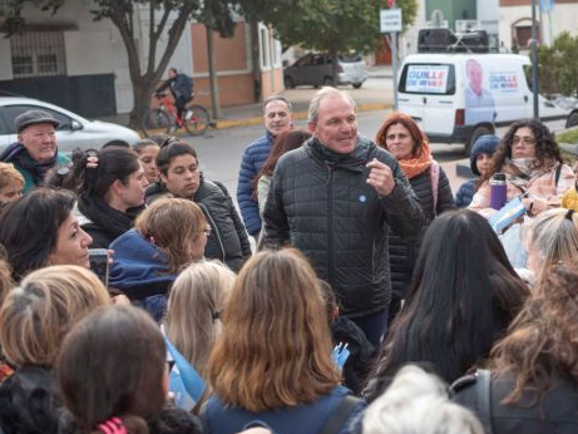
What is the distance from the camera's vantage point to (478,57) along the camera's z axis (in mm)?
17610

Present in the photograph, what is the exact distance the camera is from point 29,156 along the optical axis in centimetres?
687

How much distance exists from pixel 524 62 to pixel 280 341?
16.8 metres

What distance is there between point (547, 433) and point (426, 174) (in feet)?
12.5

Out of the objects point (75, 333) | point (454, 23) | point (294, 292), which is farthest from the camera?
point (454, 23)

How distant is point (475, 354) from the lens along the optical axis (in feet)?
9.60

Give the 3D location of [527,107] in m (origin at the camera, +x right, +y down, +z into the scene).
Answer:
(5.05, -2.32, 18.54)

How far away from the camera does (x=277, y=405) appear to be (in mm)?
2725

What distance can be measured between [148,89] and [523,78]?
10.7 m

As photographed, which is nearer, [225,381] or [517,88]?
[225,381]

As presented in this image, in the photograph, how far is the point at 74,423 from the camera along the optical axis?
237 centimetres

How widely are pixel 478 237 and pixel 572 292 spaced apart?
0.50m

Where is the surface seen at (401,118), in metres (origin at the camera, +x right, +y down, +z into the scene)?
(0.78, -0.68, 6.10)

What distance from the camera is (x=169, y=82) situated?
23.5 meters

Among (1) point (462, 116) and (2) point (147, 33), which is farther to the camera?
(2) point (147, 33)

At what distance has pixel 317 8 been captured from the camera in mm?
31165

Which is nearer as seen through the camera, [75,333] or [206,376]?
[75,333]

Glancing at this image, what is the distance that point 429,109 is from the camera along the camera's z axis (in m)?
17.5

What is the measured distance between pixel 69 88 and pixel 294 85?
47.6 feet

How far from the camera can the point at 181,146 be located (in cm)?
584

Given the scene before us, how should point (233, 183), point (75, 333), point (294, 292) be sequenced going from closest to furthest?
point (75, 333)
point (294, 292)
point (233, 183)

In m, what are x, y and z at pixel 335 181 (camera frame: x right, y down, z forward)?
(0.26, -0.20, 4.95)

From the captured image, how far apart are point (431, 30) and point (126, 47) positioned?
37.6 ft
